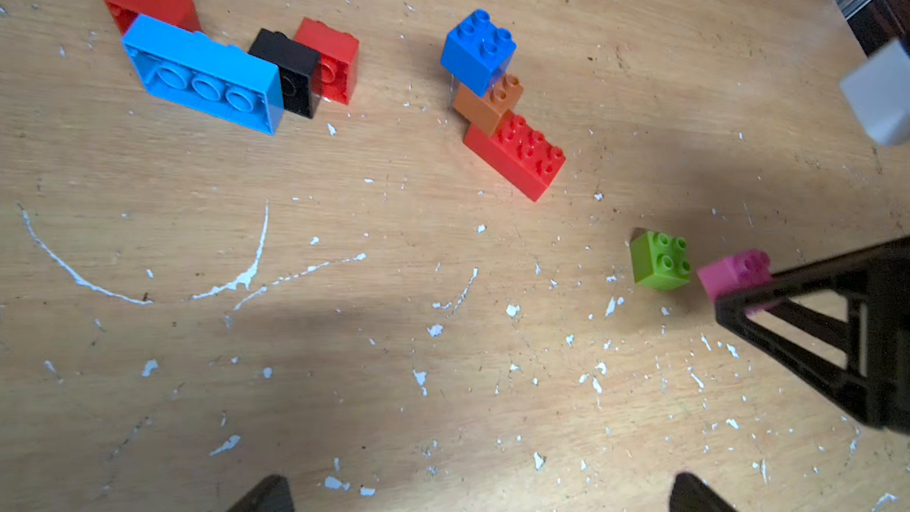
* **the blue brick at (202, 74) from fingertips, gripper axes:** left by 13.7 cm, then up by 8.3 cm, then forward by 15.6 cm
* **the orange brick at (487, 110) from fingertips, gripper axes:** right by 1.0 cm, then up by 6.3 cm, then forward by 19.2 cm
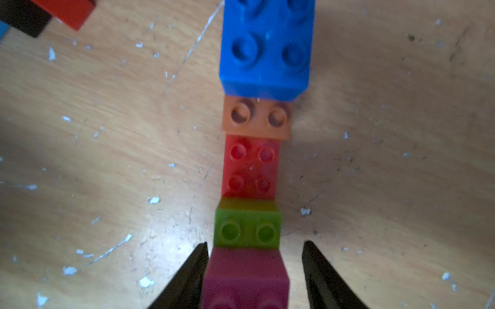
* **the orange brick at (262, 118) from fingertips, gripper axes:** right by 0.6 cm, then up by 6.3 cm, then forward by 2.4 cm
